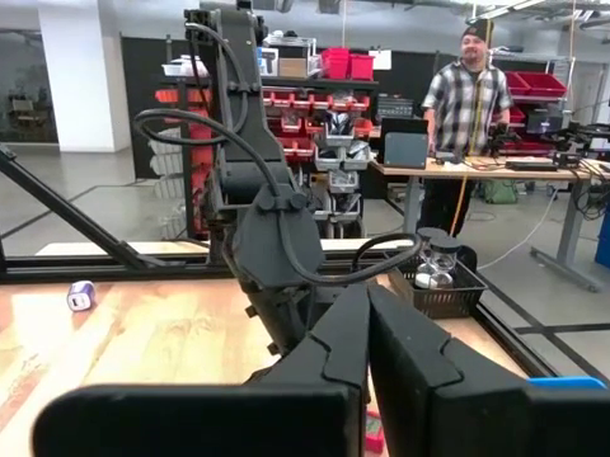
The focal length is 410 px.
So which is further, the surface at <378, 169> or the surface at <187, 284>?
The surface at <378, 169>.
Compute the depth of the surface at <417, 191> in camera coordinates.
~2.70 metres.
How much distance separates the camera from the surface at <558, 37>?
~4.58 metres.
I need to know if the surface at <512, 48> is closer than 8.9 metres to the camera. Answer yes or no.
Yes.
